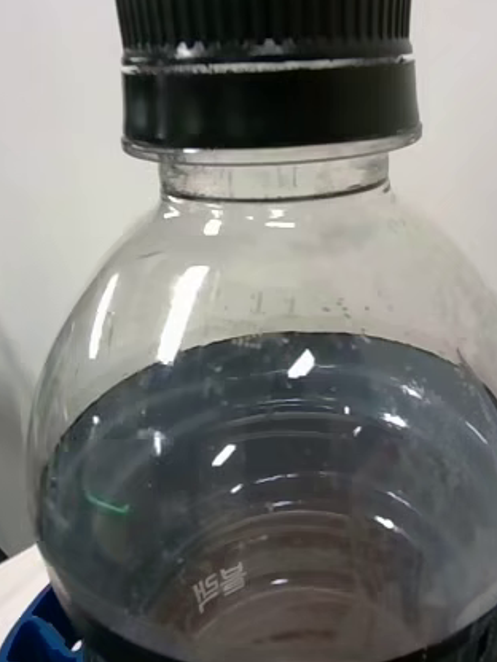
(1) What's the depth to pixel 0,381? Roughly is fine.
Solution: Roughly 143 centimetres.
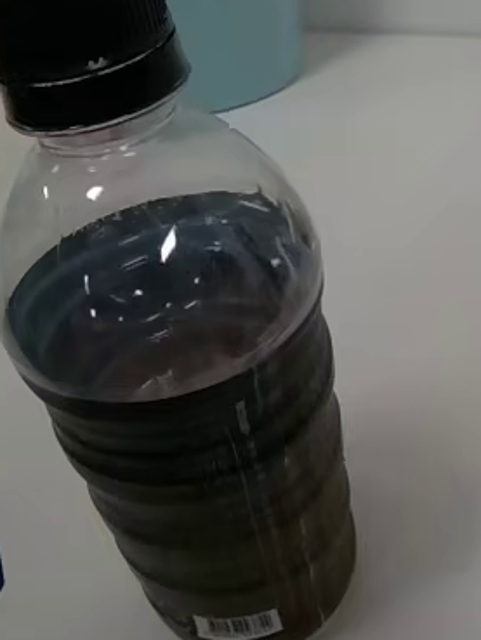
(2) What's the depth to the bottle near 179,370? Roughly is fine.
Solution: Roughly 12 centimetres.
